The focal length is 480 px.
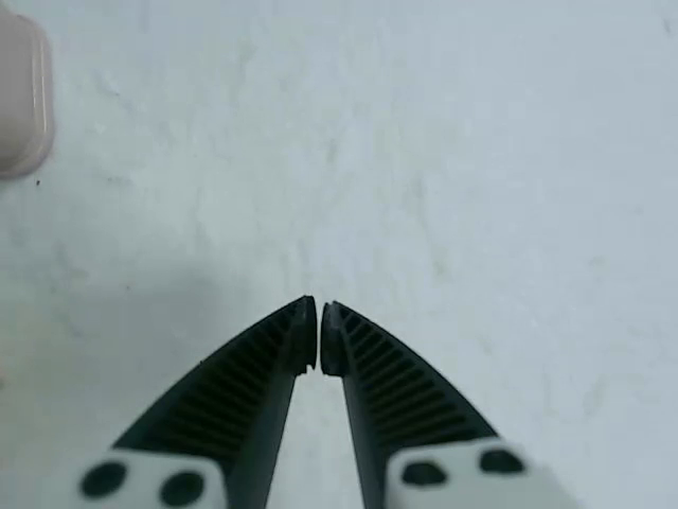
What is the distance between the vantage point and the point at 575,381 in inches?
7.86

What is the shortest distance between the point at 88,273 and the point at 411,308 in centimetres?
13.5

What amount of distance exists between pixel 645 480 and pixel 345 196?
0.558 feet

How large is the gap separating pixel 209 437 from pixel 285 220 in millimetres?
132

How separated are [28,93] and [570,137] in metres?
0.237

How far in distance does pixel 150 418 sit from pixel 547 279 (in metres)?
0.172

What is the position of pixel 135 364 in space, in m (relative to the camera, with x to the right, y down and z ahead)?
(-0.086, 0.044, 0.194)

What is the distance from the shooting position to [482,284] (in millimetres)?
205

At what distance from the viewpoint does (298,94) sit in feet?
0.711

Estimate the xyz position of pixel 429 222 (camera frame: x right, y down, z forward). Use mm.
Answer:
(36, -14, 209)

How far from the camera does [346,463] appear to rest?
0.625ft

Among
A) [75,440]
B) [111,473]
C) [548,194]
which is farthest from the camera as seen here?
[548,194]

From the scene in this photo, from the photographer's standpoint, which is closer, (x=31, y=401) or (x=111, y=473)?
(x=111, y=473)

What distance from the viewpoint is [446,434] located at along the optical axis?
0.278 ft

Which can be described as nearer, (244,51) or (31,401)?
(31,401)

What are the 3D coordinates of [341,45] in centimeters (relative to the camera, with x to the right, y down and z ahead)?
(-0.3, -9.7, 22.2)

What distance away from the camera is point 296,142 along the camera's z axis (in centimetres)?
21.3

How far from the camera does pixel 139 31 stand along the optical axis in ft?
0.719

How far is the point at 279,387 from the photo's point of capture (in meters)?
0.104

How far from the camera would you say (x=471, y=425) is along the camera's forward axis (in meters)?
0.086

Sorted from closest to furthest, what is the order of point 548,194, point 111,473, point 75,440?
point 111,473 → point 75,440 → point 548,194

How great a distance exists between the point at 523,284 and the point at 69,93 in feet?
0.710
